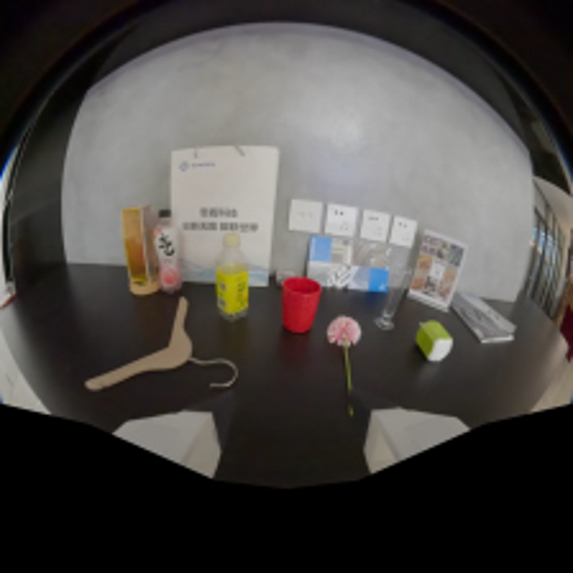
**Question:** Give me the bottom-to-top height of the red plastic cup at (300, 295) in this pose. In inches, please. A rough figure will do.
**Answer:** About 4 inches.

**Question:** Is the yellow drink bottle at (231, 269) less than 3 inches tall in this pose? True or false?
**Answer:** False.

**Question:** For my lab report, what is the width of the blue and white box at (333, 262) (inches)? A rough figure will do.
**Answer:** About 5 inches.

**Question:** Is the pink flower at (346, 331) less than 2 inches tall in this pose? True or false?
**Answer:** True.

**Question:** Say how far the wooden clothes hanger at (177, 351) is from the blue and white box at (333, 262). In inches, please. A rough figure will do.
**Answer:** About 18 inches.

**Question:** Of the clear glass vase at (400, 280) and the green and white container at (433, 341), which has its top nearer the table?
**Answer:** The green and white container.

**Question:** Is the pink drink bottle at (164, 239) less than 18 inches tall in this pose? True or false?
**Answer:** True.

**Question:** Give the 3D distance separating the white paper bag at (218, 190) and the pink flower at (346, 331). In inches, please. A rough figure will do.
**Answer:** About 16 inches.

